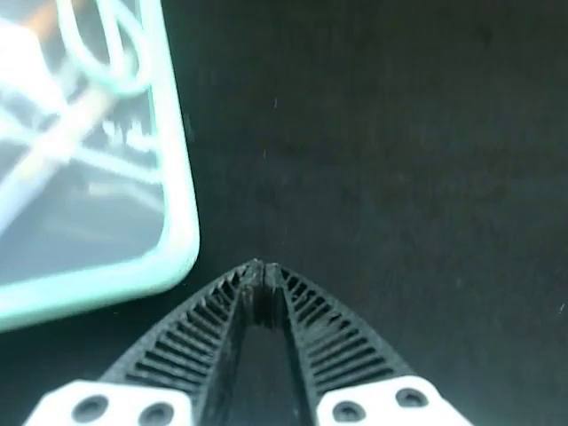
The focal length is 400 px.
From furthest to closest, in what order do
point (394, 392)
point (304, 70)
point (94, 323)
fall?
point (304, 70)
point (94, 323)
point (394, 392)

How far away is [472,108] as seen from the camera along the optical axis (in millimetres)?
238

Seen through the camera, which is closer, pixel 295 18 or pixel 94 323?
pixel 94 323

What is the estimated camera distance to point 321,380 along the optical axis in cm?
8.4

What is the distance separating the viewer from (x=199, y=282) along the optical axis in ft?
0.603

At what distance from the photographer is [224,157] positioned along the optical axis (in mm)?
213

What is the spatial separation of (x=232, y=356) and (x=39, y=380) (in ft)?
0.355

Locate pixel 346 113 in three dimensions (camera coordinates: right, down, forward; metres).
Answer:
(0.038, -0.054, 0.230)

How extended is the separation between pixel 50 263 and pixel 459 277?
0.190m

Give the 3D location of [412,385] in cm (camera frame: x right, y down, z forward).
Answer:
(2.5, 3.4, 7.8)

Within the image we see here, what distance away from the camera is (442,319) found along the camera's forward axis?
0.185 meters

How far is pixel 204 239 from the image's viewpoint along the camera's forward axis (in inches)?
7.57

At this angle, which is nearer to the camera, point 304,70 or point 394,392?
point 394,392

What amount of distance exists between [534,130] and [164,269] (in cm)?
21.8

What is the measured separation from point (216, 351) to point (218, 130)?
148mm

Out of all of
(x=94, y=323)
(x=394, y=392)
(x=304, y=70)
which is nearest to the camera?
(x=394, y=392)

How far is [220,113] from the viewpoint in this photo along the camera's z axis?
0.225 metres

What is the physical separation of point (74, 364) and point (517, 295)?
0.663ft

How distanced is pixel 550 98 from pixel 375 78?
108 millimetres

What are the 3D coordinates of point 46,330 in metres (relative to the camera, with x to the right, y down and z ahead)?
(-0.100, 0.053, 0.173)

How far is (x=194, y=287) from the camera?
0.600 ft

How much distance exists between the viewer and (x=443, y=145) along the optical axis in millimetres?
226

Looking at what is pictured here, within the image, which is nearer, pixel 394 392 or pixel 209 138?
pixel 394 392
